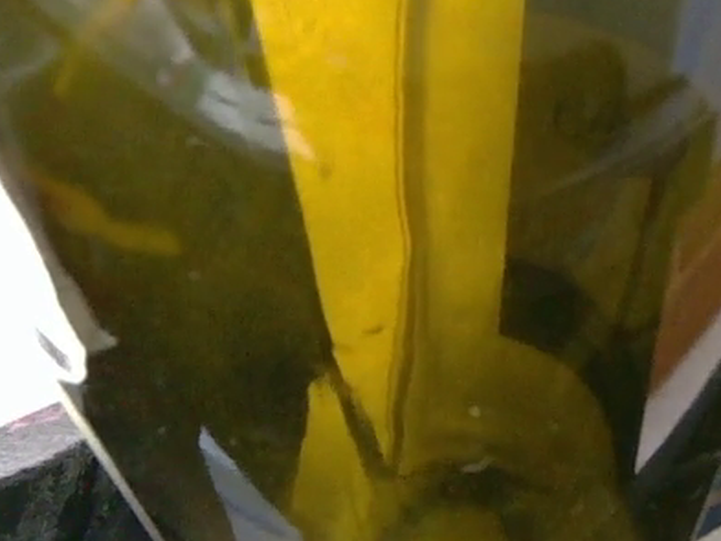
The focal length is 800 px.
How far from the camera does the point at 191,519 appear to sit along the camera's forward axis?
81mm

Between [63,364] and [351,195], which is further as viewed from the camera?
[63,364]

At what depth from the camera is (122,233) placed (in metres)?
0.06

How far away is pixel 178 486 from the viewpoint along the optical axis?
0.08m

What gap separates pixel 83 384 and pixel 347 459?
0.078 feet

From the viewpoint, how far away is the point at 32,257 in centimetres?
6.5

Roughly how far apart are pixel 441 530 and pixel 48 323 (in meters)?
0.04

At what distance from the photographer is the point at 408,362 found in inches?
2.37

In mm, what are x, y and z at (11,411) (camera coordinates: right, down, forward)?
(-91, 37, 233)

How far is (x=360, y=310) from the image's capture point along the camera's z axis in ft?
0.19

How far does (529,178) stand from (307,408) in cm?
2.7

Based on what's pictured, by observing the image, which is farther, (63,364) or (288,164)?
(63,364)

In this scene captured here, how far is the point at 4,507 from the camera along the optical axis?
7.1 centimetres

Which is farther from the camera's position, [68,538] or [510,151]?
[68,538]

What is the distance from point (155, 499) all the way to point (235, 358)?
24 mm

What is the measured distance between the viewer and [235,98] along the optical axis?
0.05 m

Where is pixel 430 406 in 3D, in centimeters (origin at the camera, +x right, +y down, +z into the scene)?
(0.6, 1.0, 6.2)

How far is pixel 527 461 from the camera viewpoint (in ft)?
0.21

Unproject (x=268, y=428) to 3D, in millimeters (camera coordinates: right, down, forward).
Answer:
(-7, 13, 68)
